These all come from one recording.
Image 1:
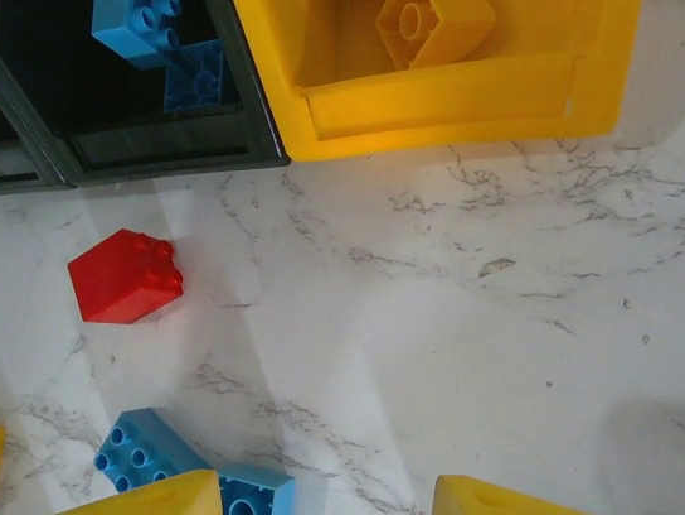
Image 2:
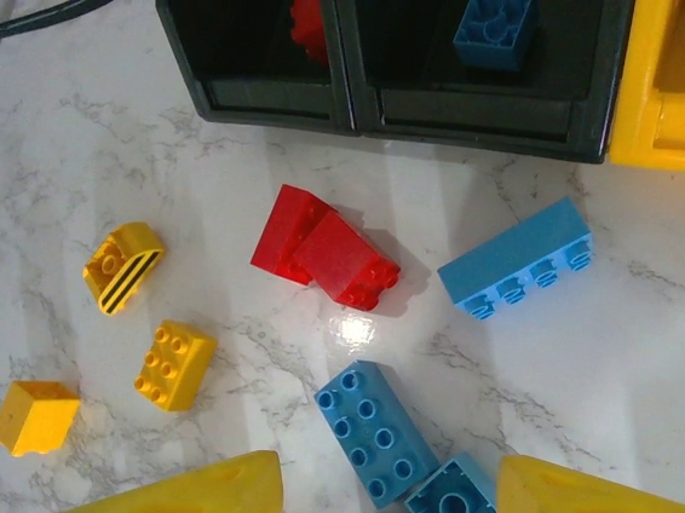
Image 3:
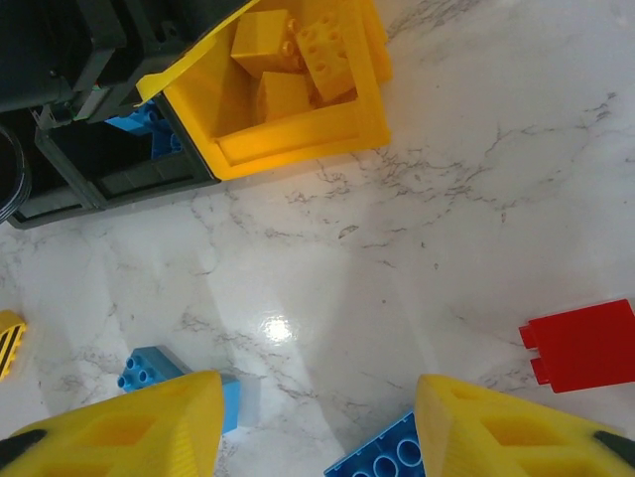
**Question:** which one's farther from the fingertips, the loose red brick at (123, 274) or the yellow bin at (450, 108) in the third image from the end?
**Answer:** The loose red brick

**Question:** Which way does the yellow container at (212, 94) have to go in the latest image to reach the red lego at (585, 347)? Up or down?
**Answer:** Down

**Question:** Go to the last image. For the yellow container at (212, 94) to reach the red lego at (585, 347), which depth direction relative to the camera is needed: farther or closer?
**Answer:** Closer

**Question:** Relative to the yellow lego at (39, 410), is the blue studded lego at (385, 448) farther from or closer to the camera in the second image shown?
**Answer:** Closer

